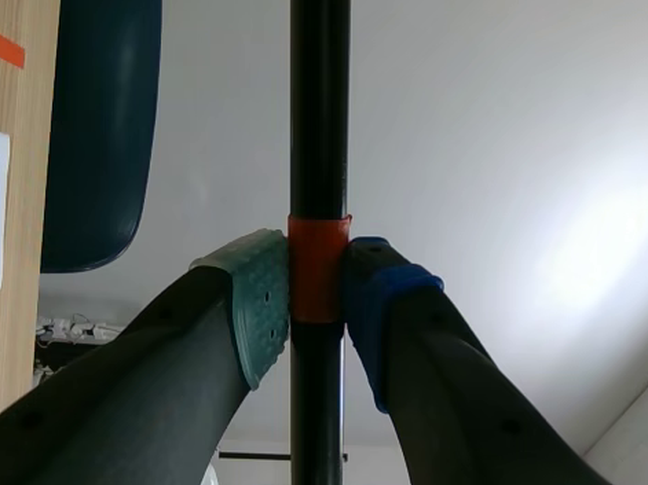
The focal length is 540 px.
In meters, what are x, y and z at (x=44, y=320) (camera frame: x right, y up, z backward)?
(-0.892, -0.251, -1.791)

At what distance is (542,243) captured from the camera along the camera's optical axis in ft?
5.370

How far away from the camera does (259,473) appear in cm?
254.7

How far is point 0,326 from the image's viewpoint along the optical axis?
1.804 ft

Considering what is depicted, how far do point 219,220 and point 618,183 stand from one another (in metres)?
1.160

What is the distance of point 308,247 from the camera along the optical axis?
0.115 metres

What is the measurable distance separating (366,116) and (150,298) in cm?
97.8

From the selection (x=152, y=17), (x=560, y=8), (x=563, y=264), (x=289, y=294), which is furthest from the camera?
(x=563, y=264)

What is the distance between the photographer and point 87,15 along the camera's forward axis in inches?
24.88

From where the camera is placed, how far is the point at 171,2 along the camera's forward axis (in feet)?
3.925

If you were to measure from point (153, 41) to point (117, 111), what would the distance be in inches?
4.03

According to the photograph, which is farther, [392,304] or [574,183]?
[574,183]

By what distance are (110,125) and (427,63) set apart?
2.690 ft

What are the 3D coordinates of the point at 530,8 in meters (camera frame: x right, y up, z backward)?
(0.458, 0.520, -1.152)

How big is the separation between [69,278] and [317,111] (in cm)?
187.3

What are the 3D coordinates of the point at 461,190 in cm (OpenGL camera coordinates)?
(39.0, 14.8, -149.8)

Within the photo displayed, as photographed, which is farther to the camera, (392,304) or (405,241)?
(405,241)

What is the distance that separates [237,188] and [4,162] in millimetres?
1162

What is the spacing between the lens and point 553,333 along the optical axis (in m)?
1.952

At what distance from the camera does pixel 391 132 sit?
4.522ft

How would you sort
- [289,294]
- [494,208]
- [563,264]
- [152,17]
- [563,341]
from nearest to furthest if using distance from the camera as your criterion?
[289,294], [152,17], [494,208], [563,264], [563,341]

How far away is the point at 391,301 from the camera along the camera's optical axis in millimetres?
94

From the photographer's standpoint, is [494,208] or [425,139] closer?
[425,139]
